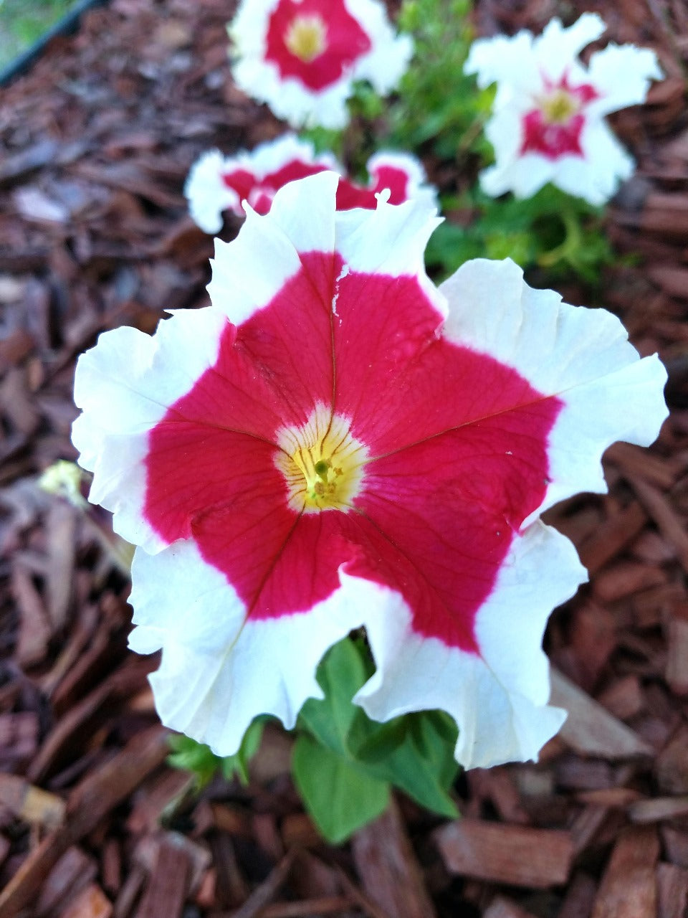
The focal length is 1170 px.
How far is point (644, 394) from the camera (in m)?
0.163
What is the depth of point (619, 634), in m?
0.257
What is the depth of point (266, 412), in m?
0.177
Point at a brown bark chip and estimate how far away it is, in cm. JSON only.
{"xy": [505, 852], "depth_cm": 23.0}
